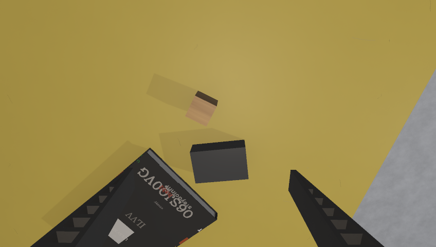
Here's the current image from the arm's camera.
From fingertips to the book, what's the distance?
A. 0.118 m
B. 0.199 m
B
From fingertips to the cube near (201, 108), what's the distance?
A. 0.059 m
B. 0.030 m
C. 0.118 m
C
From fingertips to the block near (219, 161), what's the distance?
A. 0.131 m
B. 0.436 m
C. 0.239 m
A
